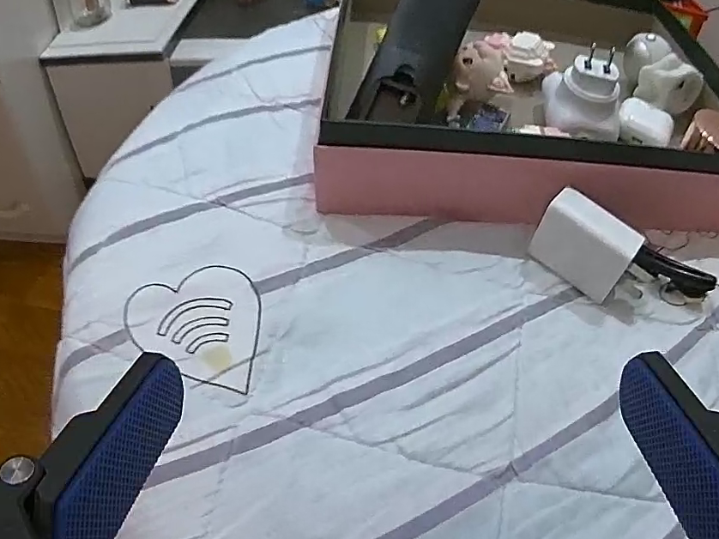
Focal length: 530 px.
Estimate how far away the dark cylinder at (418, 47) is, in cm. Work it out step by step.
Actual size ~ 4.0 cm
Opposite edges: (386, 33), (450, 62)
Size in the image = sqrt((450 - 386)**2 + (62 - 33)**2) = 70 px
Distance = focal length * actual size / size in the image = 530 * 4.0 / 70 = 30.3 cm
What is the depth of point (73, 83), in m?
0.926
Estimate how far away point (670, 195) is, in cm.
26.9
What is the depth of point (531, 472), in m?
0.186
